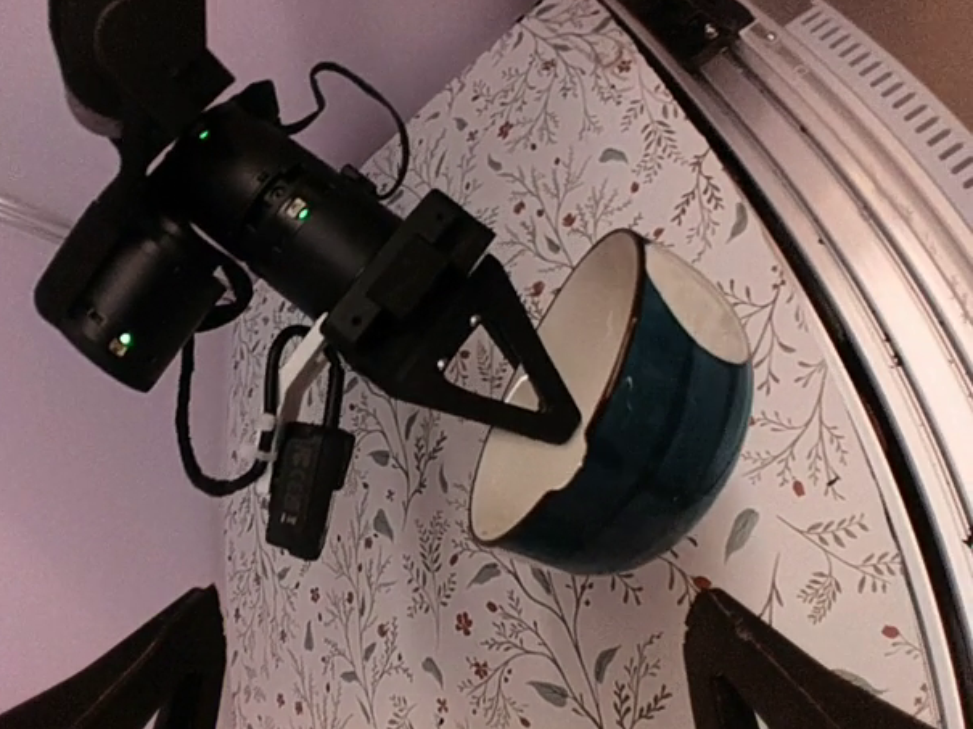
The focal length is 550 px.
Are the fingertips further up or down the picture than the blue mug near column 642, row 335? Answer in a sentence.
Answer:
The fingertips are further down in the picture.
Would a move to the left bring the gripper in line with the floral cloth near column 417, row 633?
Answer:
yes
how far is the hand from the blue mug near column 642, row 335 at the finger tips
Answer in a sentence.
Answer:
That's about 7.5 centimeters.
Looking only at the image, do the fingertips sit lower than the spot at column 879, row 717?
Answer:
No.
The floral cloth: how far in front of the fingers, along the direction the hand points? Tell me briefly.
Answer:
About 18.7 centimeters along the axis.
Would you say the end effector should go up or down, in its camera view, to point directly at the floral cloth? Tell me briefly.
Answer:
Down.
